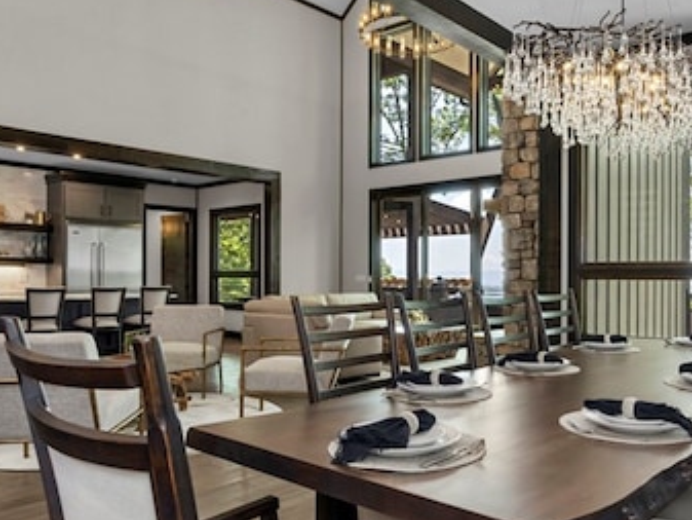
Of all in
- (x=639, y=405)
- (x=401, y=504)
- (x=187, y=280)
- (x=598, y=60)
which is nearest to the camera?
(x=401, y=504)

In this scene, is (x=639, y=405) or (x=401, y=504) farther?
(x=639, y=405)

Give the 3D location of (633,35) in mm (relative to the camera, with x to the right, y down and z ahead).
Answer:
(1357, -1057, 2877)

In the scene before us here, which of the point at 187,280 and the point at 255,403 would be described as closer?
the point at 255,403

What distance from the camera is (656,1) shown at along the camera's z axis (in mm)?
4036

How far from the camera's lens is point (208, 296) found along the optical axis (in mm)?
10986

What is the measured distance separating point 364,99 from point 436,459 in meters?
8.23

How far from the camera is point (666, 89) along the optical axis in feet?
9.45

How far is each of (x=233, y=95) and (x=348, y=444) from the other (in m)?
7.46

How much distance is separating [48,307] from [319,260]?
3.38 m

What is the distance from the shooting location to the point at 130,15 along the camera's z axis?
729 cm

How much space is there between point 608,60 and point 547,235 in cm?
237

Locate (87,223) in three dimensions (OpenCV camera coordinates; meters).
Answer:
(-3.42, -0.49, 9.36)

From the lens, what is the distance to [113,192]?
383 inches

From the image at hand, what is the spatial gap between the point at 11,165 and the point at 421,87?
5.50m

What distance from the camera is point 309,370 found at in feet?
6.53

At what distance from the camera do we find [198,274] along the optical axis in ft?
36.7

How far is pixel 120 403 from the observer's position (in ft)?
13.0

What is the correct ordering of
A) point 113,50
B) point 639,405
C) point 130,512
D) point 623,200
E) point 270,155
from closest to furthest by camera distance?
1. point 130,512
2. point 639,405
3. point 623,200
4. point 113,50
5. point 270,155

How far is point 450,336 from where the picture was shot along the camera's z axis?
651 centimetres

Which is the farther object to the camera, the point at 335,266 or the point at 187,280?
the point at 187,280

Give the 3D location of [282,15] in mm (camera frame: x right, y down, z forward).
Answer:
(-770, -3178, 8691)

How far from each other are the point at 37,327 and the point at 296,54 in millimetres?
4578
